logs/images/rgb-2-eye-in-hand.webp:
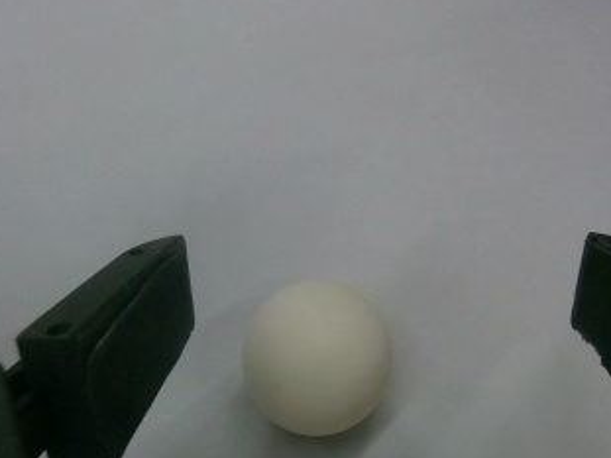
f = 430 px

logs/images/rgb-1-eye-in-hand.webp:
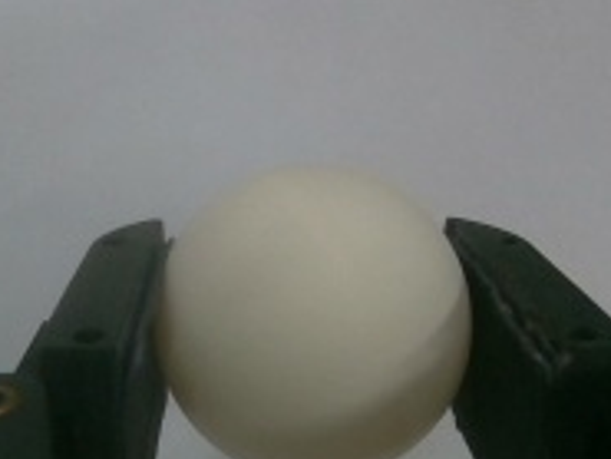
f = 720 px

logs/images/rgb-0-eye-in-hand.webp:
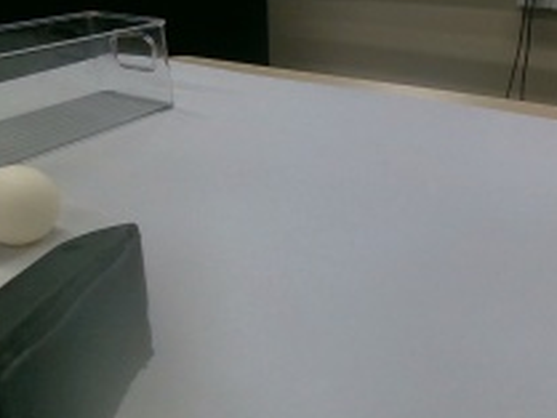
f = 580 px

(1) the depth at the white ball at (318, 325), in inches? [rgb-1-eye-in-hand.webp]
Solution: 2.7
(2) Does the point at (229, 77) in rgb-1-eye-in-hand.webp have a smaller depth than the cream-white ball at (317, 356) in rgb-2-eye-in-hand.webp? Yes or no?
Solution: no
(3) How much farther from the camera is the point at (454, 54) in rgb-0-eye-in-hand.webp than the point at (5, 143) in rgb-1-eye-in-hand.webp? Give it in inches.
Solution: 55.6
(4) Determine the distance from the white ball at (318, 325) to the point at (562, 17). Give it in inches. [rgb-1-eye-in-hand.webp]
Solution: 11.8
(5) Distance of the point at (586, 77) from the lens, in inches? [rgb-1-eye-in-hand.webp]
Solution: 12.2
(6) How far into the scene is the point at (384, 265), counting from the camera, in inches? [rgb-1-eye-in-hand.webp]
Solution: 2.8
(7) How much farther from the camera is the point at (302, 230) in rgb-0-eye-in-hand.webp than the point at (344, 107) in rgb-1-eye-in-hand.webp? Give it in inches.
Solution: 2.4
